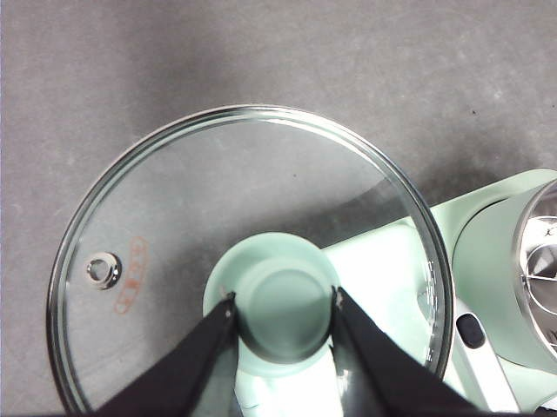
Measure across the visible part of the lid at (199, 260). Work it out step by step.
True size ≈ 15.1 cm
Opposite edges: (56, 260), (446, 260)
Apparent size = 446 - 56 = 390 px
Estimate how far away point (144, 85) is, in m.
0.42
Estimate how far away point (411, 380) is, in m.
0.07
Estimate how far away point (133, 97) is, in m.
0.41
